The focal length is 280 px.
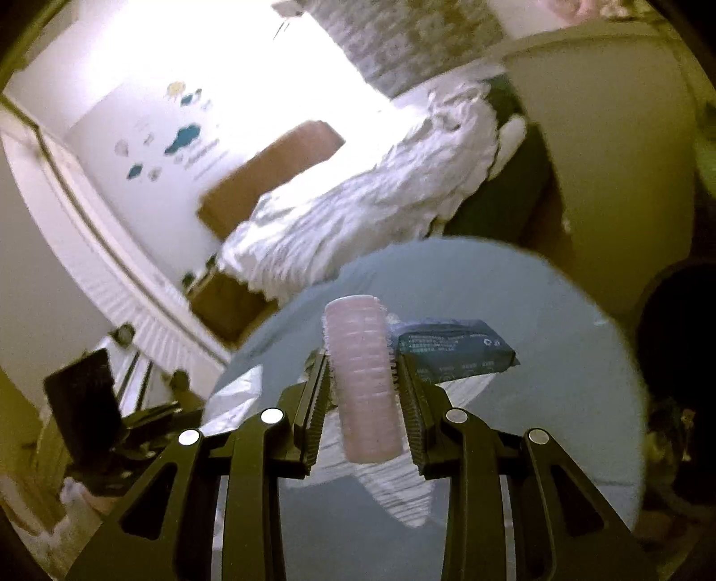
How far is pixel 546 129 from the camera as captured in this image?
385 millimetres

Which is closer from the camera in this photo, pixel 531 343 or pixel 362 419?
pixel 362 419

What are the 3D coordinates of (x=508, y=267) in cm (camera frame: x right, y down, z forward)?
(14.8, -3.2, 25.0)

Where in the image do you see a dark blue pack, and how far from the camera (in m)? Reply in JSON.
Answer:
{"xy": [452, 344], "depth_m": 0.130}

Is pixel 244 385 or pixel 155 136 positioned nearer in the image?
pixel 244 385

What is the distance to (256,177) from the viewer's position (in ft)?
7.13

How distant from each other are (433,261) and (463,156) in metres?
0.63

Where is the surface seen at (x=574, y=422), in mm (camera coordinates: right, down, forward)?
(137, 79, 125)

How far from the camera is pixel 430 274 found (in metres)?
0.32

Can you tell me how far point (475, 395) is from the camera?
18.9 centimetres

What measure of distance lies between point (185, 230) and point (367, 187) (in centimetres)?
173.3

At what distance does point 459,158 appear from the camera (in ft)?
2.43

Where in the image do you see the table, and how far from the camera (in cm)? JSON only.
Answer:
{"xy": [559, 357], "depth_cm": 16.1}

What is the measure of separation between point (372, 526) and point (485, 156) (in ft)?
3.12

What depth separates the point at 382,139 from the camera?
179.9 centimetres

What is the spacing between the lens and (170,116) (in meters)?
1.68

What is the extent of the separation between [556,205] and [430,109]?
0.90m

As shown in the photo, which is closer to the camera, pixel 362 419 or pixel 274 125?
pixel 362 419

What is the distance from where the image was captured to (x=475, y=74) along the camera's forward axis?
1.16 meters
